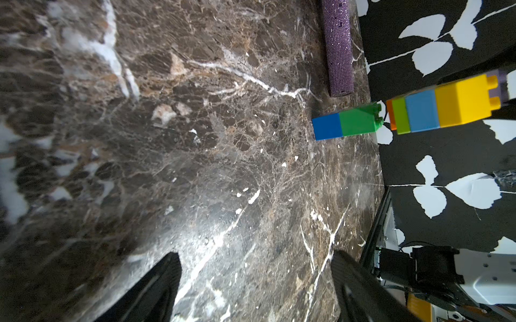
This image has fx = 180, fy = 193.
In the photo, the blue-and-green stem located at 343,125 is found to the right of the gripper.
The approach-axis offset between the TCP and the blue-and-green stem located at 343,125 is 17.3 centimetres.
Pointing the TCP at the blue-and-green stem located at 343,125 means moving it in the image up.
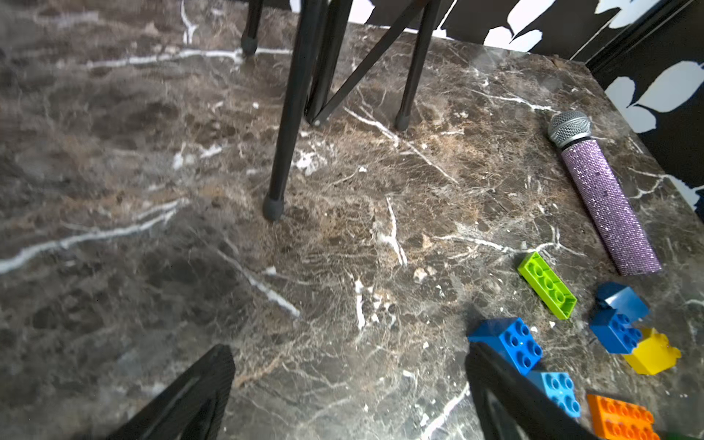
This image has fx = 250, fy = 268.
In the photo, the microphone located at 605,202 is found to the right of the gripper.
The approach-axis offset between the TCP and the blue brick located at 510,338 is 7.4 centimetres.
